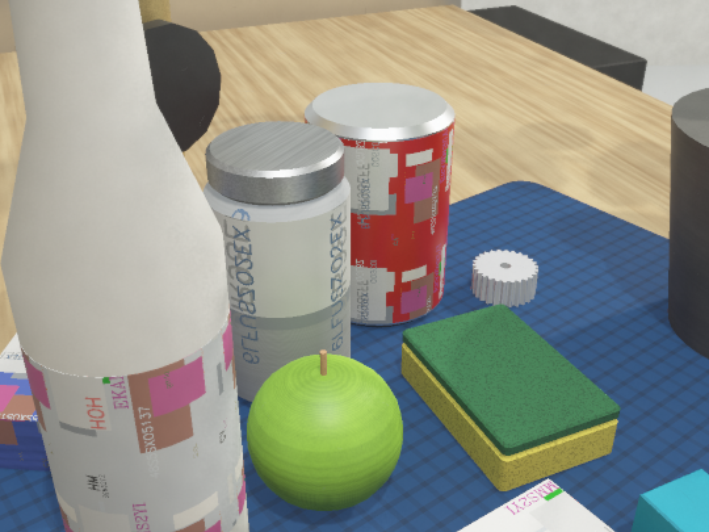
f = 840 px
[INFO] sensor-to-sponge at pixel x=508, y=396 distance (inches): 13.8
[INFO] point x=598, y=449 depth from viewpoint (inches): 13.9
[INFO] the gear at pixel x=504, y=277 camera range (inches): 17.8
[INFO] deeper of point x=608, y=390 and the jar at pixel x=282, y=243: point x=608, y=390
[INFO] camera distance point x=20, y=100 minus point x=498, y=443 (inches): 16.5
